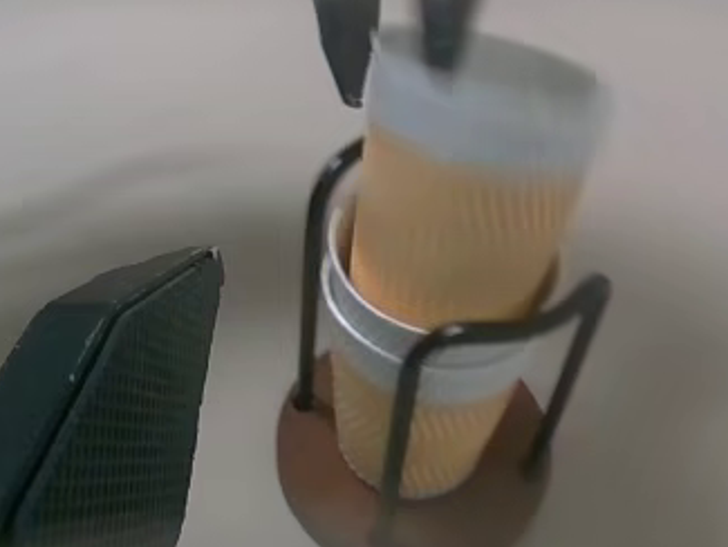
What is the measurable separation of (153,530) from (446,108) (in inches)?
6.35

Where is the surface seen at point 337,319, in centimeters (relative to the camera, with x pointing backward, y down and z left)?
(-28.2, 1.4, 0.8)

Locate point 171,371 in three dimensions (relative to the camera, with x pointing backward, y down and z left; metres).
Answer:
(-0.087, 0.009, 0.018)

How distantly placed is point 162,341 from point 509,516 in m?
0.263

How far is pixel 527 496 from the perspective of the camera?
33.0 cm

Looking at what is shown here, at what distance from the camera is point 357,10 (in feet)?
0.870

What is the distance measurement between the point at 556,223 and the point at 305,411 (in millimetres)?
139

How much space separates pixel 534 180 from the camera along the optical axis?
232mm

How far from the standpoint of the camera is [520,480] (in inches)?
13.14

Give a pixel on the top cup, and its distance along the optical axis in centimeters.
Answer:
(467, 193), 23.3 centimeters

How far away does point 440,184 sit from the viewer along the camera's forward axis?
234 mm

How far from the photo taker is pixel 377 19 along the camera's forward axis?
27.0cm

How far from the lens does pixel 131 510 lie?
7.8cm

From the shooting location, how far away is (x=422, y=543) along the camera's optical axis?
31.6cm
